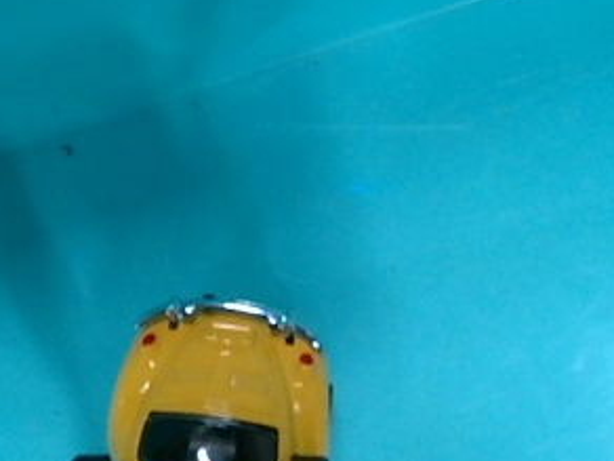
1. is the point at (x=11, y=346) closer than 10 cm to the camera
no
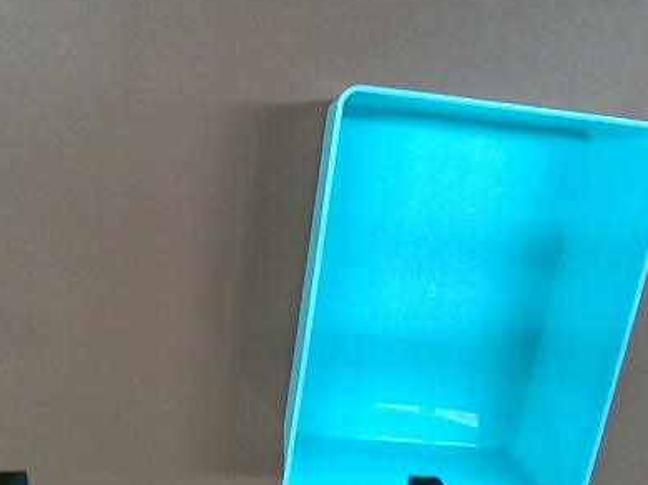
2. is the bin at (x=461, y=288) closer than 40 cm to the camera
no
